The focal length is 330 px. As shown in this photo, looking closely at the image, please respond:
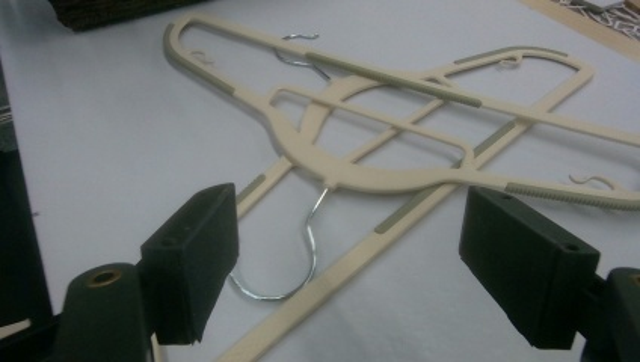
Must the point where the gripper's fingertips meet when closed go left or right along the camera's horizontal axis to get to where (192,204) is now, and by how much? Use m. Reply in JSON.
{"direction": "left", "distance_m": 0.041}

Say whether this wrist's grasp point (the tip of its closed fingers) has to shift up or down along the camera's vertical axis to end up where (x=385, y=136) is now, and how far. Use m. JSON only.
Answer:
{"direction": "up", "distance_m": 0.039}

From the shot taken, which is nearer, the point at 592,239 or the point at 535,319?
the point at 535,319

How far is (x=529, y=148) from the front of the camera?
0.791 feet

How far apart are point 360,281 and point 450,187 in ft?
0.284

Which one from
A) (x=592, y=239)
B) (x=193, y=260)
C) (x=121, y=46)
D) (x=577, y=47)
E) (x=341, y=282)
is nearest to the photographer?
(x=193, y=260)

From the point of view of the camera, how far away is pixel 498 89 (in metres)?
0.281

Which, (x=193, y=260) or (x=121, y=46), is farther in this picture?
(x=121, y=46)

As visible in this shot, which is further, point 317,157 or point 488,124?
point 488,124

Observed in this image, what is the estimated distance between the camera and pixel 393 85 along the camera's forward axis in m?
0.277

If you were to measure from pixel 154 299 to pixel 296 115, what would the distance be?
7.89 inches

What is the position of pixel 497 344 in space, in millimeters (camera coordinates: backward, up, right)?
(-161, -81, 88)

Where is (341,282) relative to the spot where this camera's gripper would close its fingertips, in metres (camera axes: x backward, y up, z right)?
(-0.062, -0.048, 0.003)

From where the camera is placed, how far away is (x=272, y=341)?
155mm

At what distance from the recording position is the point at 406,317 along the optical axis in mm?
167

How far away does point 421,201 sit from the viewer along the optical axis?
204mm

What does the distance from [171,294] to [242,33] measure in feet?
0.968

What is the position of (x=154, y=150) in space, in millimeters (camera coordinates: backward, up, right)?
(-225, 21, -113)

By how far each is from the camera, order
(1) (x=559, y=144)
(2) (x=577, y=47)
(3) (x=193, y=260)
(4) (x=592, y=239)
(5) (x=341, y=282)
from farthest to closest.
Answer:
(2) (x=577, y=47), (1) (x=559, y=144), (4) (x=592, y=239), (5) (x=341, y=282), (3) (x=193, y=260)

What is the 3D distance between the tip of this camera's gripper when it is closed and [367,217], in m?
0.092

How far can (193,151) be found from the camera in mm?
225

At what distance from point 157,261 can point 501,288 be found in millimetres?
79

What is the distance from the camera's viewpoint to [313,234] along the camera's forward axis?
19.2 cm

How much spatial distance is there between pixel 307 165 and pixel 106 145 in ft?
0.459

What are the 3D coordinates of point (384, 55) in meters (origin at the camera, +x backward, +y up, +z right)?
(-0.302, 0.116, 0.060)

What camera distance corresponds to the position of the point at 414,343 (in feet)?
0.523

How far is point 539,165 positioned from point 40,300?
0.314 m
